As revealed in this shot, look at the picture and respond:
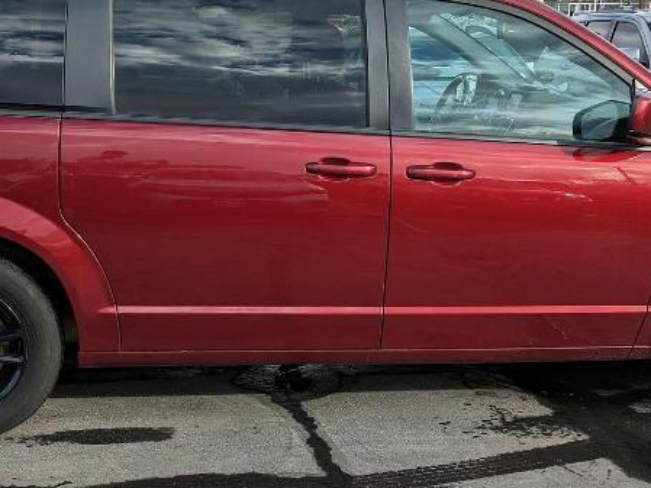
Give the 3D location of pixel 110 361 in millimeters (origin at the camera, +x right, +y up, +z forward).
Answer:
(-871, -477, 4447)

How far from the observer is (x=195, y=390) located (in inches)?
199

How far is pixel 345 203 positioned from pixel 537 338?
1051 mm

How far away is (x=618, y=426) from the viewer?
4777 millimetres

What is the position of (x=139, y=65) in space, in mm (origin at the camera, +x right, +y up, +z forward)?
(-720, 690, 4296)

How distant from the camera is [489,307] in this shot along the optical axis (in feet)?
15.1

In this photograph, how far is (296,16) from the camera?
175 inches

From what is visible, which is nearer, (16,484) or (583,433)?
(16,484)

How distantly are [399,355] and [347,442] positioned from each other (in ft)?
1.40

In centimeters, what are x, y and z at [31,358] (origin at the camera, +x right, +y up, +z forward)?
(-116, -45, 432)

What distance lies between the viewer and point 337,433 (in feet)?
15.0

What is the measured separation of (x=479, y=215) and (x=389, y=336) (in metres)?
0.61

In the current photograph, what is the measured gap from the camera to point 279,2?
174 inches

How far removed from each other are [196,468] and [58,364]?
0.72 m

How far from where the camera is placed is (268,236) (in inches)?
171

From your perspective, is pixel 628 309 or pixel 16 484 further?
pixel 628 309

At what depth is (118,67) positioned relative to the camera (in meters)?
4.28

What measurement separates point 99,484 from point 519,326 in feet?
6.07

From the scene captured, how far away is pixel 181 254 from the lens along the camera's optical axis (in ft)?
14.1

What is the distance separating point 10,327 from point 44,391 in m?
0.29
